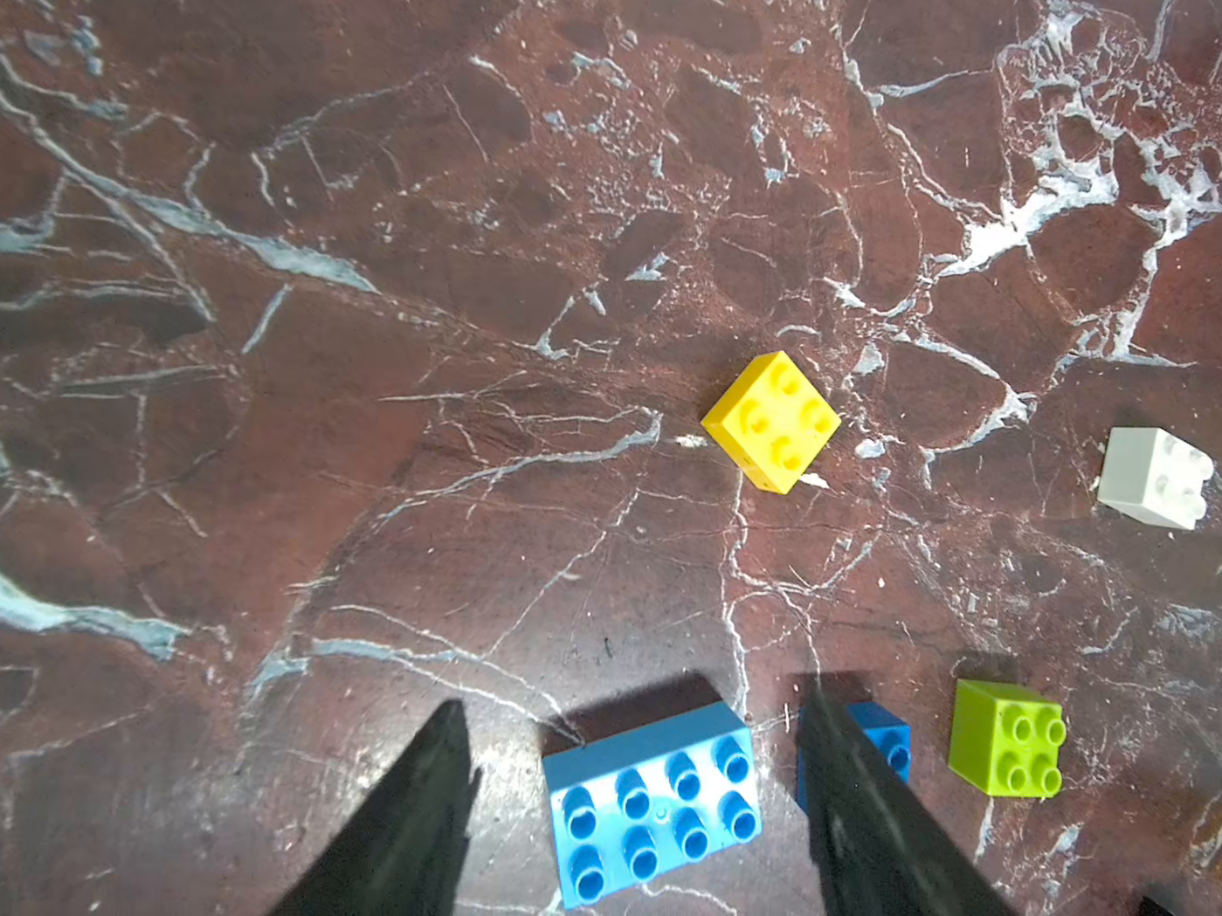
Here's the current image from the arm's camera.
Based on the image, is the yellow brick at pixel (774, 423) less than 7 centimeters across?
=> Yes
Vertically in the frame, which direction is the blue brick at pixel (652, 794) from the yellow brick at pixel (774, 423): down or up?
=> down
